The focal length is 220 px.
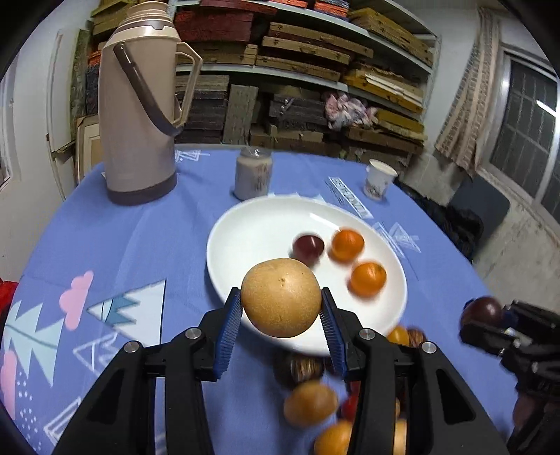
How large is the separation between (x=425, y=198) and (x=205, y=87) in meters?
1.56

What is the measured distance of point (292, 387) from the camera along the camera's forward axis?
154 mm

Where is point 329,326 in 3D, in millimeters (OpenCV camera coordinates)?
(23, 41, 93)

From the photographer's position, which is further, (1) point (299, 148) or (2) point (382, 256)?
(1) point (299, 148)

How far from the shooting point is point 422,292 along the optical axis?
281 mm

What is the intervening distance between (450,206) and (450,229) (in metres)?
0.13

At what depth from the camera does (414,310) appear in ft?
0.83

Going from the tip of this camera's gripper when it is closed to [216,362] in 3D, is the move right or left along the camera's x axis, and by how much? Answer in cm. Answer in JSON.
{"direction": "left", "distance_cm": 2.3}

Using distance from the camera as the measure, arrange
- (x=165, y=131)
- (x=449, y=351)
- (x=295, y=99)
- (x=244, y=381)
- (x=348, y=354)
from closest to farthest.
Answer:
(x=348, y=354), (x=244, y=381), (x=449, y=351), (x=165, y=131), (x=295, y=99)

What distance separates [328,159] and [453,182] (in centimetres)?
123.6

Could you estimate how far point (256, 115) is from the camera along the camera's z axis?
1.36 metres

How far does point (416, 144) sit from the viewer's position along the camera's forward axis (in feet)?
4.35

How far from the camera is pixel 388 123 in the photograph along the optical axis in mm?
1200

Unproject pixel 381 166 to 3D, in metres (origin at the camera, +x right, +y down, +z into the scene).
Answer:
(0.243, -0.173, 0.462)

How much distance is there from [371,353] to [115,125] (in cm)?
40.3

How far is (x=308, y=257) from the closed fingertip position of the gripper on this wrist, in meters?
0.14

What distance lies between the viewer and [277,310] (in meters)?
0.10

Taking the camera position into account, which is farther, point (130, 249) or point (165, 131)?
point (165, 131)

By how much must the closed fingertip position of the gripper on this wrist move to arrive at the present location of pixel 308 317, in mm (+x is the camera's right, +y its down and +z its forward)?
(14, 5, -29)

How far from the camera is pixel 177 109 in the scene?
1.004 ft

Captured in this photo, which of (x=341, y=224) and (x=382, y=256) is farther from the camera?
(x=341, y=224)

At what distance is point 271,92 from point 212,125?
1.373 feet

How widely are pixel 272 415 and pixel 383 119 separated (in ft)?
5.25

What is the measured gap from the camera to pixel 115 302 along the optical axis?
0.609ft

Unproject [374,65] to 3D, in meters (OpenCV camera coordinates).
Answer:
(0.693, -1.287, 1.102)

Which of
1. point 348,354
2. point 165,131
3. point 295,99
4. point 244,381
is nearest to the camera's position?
point 348,354

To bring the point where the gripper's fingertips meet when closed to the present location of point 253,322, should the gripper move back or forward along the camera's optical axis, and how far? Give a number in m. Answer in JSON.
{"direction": "back", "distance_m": 0.023}
